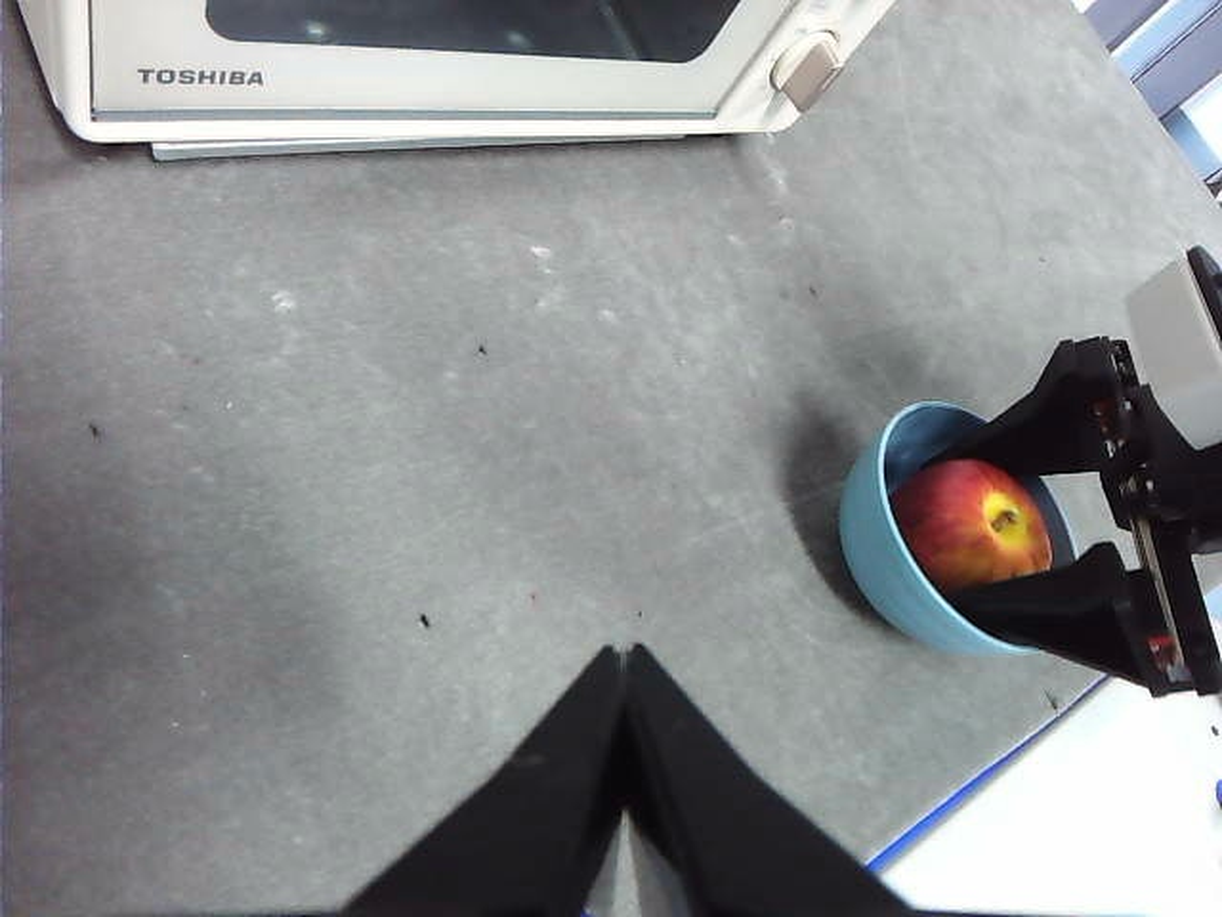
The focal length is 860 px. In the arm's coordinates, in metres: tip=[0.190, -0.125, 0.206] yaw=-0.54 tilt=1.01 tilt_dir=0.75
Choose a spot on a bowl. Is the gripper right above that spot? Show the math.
Bowl: at (871, 543)
Where the gripper would land: (371, 875)
Error right in the image ~ 0.180 m
Error up in the image ~ 0.132 m
Image right, in the arm's axes = (cos(yaw), sin(yaw)) = (cos(-0.54), sin(-0.54)) = (0.858, -0.514)
Image up, in the arm's axes = (-sin(yaw), cos(yaw)) = (0.514, 0.858)
Move = error right * image right + error up * image up = 0.180 * (0.858, -0.514) + 0.132 * (0.514, 0.858) = (0.222, 0.021) m
Target = tip + move = (0.190, -0.125) + (0.222, 0.021) = (0.412, -0.104) m
Distance to move = sqrt(0.222**2 + 0.021**2) = 0.223 m
Lined up (within 0.02 m)? 0.223 >= 0.02, so no
